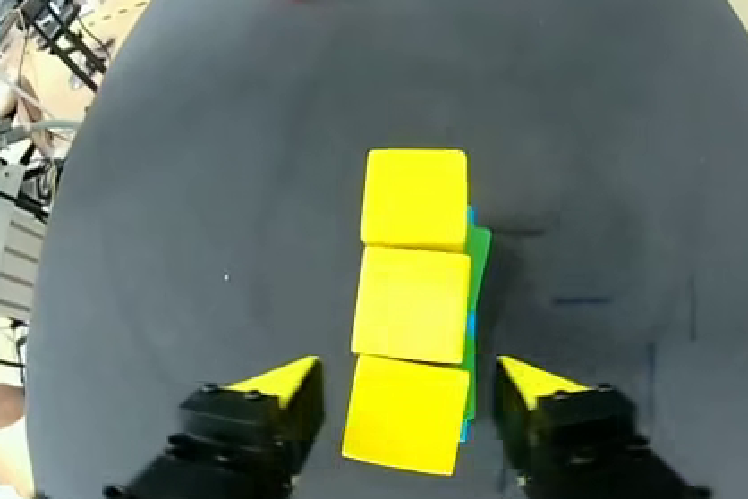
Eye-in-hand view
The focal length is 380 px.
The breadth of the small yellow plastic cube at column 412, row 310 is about 3.0 centimetres.
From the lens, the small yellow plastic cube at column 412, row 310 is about 10.0 centimetres away.
